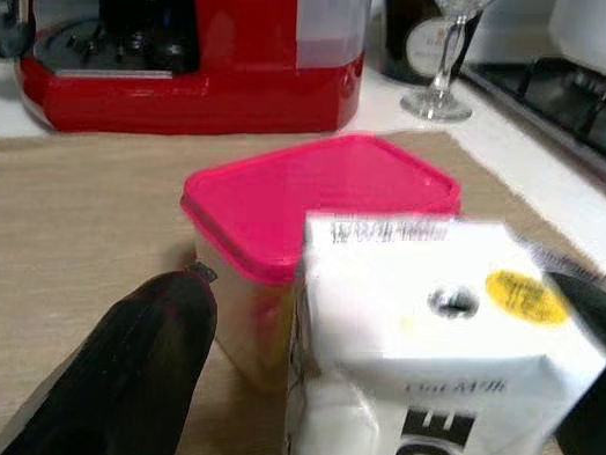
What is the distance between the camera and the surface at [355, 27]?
The depth is 349 millimetres.
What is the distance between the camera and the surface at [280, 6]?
The depth is 311 millimetres.
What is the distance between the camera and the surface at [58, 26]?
The depth is 410 millimetres.
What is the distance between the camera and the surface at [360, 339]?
The depth is 66 millimetres.
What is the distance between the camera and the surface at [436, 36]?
The depth is 421 millimetres.
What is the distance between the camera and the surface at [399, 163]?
The depth is 185 millimetres.
